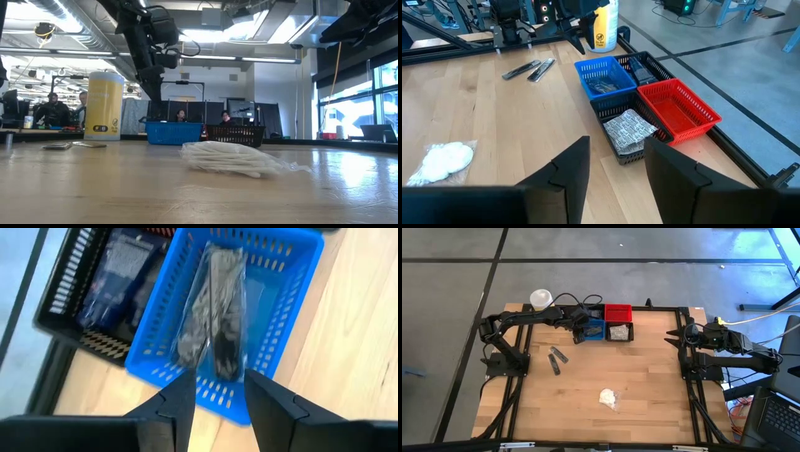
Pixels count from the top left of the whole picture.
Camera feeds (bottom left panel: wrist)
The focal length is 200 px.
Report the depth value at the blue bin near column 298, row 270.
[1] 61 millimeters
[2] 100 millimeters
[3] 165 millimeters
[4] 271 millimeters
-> 3
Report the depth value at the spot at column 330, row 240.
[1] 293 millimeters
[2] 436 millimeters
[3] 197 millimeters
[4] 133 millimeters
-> 3
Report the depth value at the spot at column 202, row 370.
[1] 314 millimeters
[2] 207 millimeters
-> 2
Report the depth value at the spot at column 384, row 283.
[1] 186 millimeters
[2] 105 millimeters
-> 1
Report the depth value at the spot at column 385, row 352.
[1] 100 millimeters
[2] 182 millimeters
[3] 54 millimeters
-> 2
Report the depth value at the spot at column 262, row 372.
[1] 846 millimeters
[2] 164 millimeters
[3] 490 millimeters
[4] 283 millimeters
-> 2
